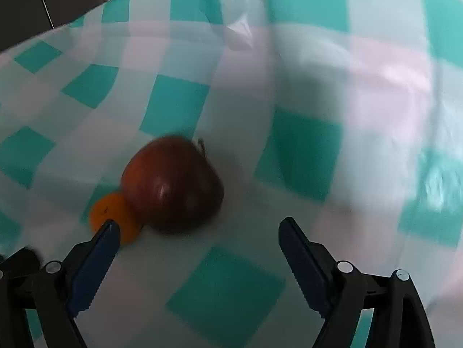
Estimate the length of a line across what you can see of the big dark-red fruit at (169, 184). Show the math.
Physical size ≈ 5.8 cm
Endpoints: (143, 148), (200, 225)
Size in the image = √((200 − 143)² + (225 − 148)²) = 96 px
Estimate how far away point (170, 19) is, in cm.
17.9
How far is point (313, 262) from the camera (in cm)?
7.3
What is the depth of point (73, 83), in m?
0.20
